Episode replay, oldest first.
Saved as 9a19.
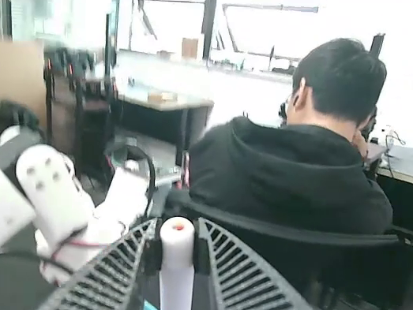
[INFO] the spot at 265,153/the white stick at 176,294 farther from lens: the spot at 265,153
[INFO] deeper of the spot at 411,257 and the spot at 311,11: the spot at 311,11
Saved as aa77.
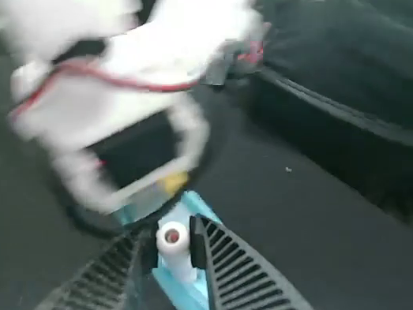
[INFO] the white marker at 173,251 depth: 12.2 cm
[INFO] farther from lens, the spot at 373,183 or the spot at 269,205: the spot at 373,183
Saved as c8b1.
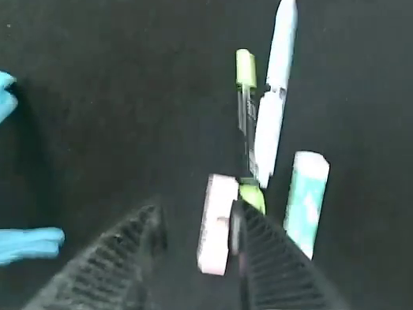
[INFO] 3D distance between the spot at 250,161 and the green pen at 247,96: 4.9 cm
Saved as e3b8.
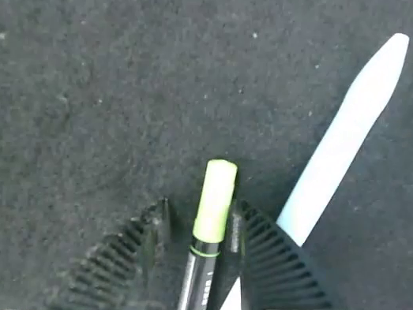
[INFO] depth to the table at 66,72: 10.4 cm
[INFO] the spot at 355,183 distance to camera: 12.1 cm
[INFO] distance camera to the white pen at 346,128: 11.0 cm
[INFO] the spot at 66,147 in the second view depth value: 12.2 cm
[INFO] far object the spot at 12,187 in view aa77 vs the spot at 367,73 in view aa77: the spot at 367,73 in view aa77
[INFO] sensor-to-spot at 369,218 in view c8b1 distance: 26.9 cm
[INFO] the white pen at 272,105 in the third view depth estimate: 26.5 cm
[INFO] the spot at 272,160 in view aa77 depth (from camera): 50.4 cm
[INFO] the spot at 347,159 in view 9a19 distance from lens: 71.3 cm
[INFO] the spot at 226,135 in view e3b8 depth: 11.3 cm
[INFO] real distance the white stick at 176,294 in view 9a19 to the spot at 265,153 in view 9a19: 58.6 cm
